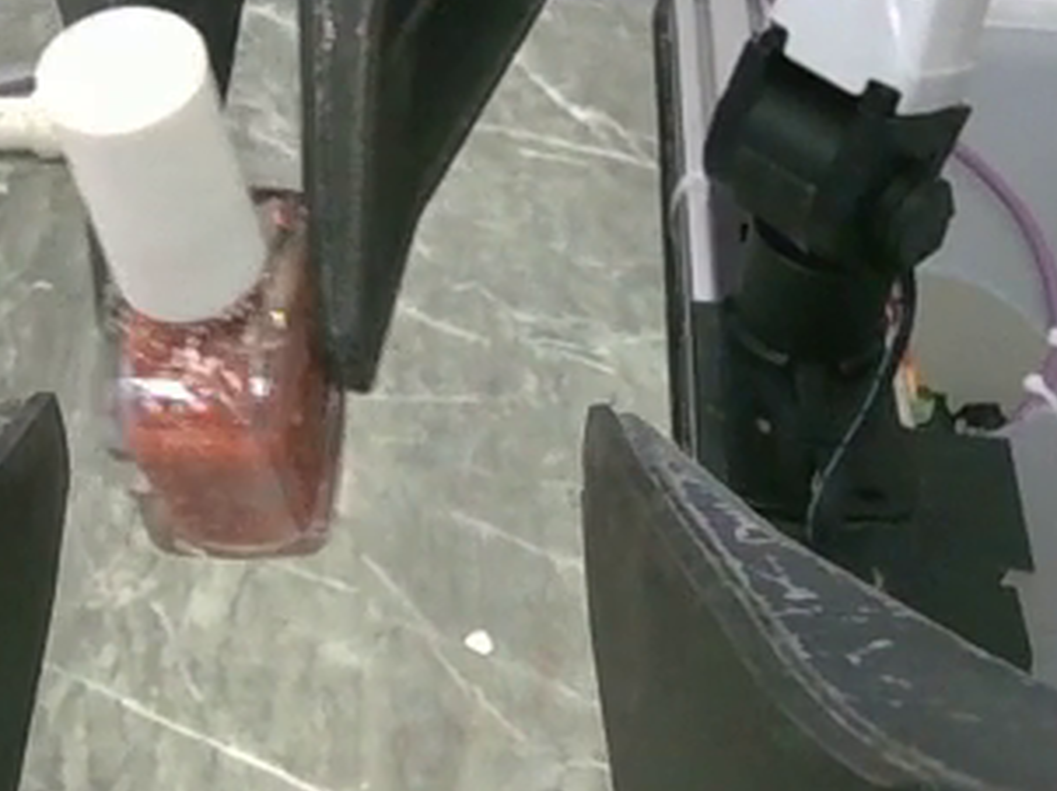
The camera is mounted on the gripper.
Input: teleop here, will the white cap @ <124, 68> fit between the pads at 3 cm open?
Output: Yes
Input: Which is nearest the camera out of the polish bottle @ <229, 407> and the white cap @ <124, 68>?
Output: The white cap
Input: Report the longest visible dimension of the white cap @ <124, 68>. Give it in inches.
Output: 1.3 in
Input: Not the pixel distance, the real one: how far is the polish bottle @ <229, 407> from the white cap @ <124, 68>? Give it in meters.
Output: 0.041 m
